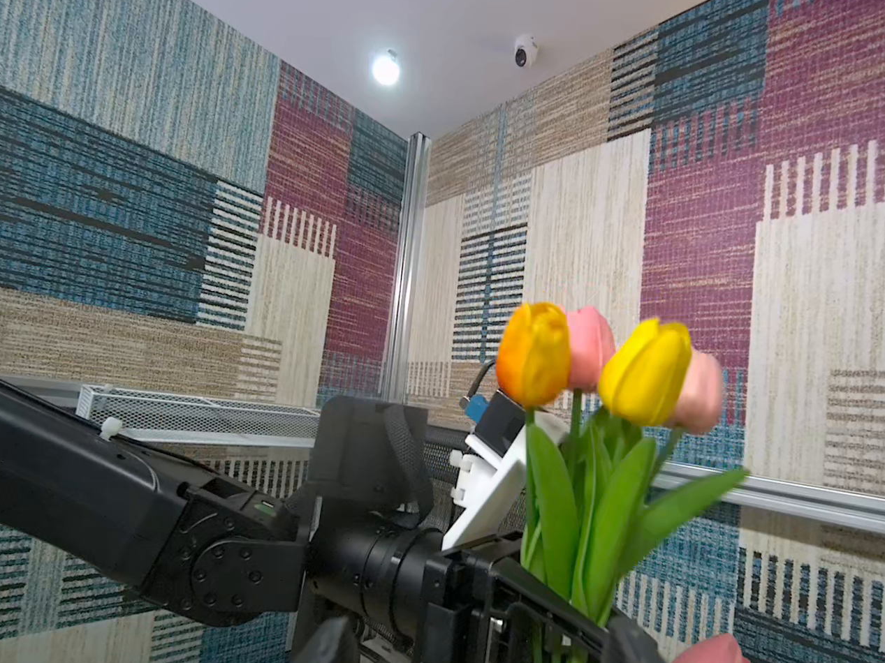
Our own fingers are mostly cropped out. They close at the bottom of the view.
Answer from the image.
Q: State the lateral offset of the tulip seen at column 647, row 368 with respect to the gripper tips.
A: 3.2 inches to the right.
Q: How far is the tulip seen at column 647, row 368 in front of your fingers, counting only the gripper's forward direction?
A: 5.3 inches.
